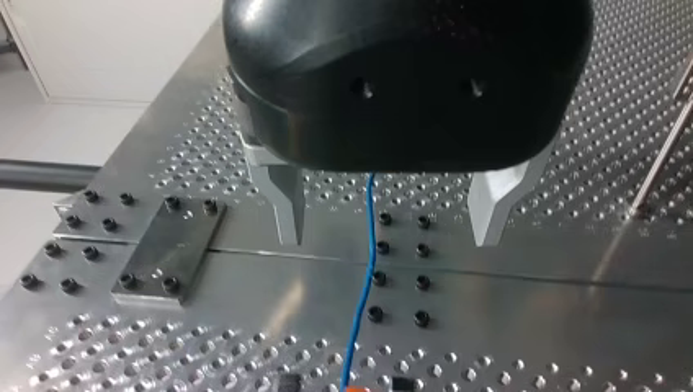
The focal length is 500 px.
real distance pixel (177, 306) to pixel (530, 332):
23.1 cm
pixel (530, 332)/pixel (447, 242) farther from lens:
pixel (447, 242)
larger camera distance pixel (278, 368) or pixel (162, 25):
pixel (162, 25)
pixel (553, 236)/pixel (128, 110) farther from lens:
pixel (128, 110)
